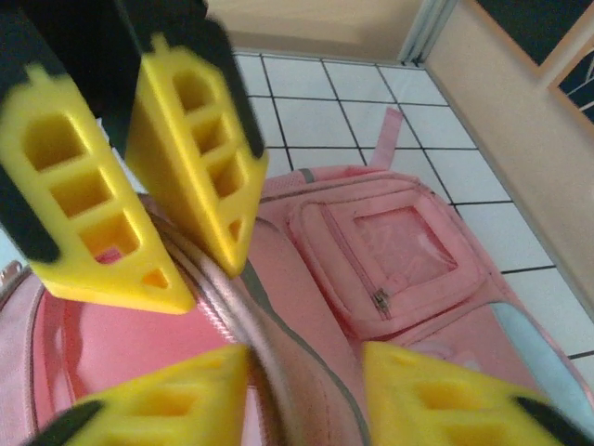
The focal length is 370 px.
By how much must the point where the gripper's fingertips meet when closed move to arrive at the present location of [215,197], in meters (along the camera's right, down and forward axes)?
(-0.024, -0.042, 0.008)

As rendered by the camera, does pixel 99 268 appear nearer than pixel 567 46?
Yes

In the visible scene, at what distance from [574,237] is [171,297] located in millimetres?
521

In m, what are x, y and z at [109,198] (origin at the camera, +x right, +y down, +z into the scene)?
(-0.044, -0.007, 0.086)

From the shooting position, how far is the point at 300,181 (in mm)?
314

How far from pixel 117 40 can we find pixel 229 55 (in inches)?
1.14

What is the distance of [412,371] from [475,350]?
0.22m

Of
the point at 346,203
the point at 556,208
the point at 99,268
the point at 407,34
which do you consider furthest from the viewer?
the point at 407,34

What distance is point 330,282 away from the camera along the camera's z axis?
10.41 inches

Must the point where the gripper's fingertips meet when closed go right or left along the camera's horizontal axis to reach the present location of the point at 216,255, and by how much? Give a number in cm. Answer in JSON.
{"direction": "left", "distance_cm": 2.5}

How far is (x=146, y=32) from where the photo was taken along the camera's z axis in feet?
0.29

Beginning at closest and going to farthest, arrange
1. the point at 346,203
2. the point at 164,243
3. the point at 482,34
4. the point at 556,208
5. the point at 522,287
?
1. the point at 164,243
2. the point at 346,203
3. the point at 522,287
4. the point at 556,208
5. the point at 482,34

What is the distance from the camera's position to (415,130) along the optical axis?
1.772ft

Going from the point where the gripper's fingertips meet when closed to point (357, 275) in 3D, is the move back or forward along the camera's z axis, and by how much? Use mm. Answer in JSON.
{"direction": "forward", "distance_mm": 181}

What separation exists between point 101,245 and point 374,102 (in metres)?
0.53

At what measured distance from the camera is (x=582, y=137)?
44.1 centimetres

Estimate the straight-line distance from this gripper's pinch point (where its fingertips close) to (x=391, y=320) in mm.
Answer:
181

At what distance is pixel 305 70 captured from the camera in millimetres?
569

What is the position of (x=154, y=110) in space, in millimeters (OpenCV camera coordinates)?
(-37, -30, 95)

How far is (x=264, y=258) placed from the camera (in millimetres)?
251

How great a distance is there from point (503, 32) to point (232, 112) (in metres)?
0.60

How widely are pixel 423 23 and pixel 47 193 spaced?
2.446ft

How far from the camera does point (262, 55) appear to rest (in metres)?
0.57

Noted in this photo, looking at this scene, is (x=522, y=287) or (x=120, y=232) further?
(x=522, y=287)

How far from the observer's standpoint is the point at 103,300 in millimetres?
90

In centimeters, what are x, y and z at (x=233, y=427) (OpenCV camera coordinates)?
(-1.1, 3.4, 6.2)
